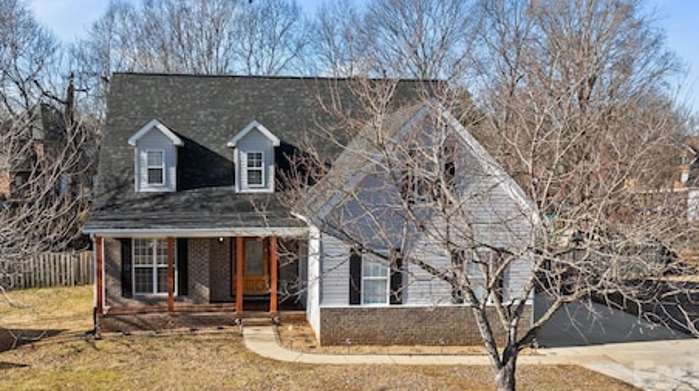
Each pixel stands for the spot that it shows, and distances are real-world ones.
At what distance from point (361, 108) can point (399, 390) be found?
1006 centimetres

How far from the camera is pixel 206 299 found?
58.5 feet

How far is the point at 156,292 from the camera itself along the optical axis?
17.6 meters

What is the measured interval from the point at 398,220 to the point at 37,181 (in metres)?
7.90

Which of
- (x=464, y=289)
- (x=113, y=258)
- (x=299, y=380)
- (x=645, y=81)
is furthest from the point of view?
(x=645, y=81)

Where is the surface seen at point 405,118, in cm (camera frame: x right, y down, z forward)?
(128, -178, 1474)

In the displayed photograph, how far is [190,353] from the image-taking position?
1451cm

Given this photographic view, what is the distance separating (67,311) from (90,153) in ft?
52.5

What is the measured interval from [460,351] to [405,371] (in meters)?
2.41

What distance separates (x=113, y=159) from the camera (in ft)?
59.7

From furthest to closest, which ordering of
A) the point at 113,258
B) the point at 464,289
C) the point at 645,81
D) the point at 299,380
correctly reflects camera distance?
the point at 645,81 → the point at 113,258 → the point at 299,380 → the point at 464,289

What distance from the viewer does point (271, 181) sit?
60.4 ft

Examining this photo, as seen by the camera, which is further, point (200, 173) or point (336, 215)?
point (200, 173)

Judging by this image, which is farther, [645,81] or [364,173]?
[645,81]

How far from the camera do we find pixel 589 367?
47.7 ft

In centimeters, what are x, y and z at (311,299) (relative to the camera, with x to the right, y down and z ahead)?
(-101, 272, 1686)

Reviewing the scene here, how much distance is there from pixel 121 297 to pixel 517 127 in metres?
11.7

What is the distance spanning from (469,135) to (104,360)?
946 cm

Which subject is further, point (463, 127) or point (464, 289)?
point (463, 127)

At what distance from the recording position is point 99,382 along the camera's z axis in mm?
12332

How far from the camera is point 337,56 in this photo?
34790mm

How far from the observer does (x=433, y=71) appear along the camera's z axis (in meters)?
23.0

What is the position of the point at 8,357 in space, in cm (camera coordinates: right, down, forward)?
(-763, 364, 1386)
